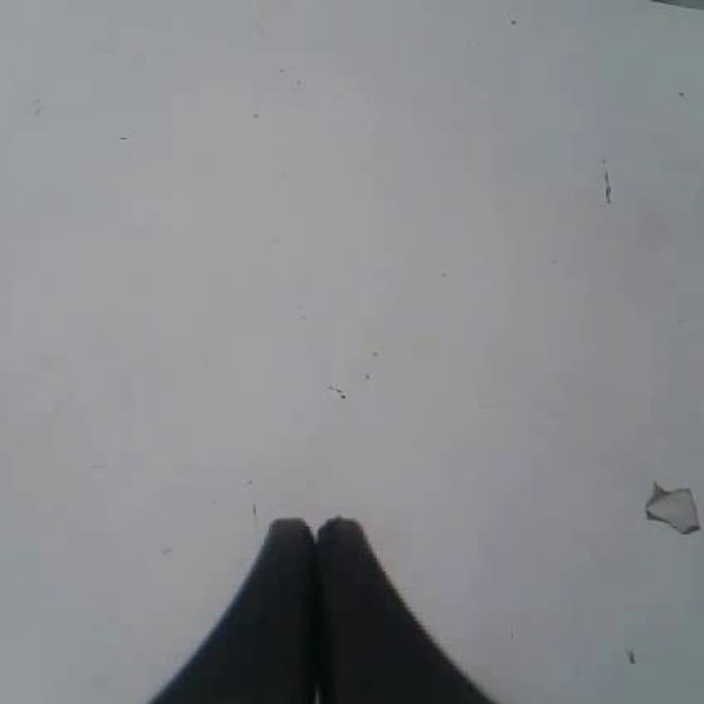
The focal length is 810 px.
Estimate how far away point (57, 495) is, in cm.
30.0
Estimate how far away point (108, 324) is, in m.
0.359
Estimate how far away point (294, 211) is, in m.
0.424
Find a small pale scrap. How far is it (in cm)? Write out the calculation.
Position in the image: (674, 507)
Edge pixels: (647, 503), (697, 513)
Apparent span = sqrt((697 - 647)^2 + (513 - 503)^2) = 51 px
Real span ≈ 2.0 cm
Depth = focal length * real span / apparent span = 810 * 2.0 / 51 = 31.8 cm
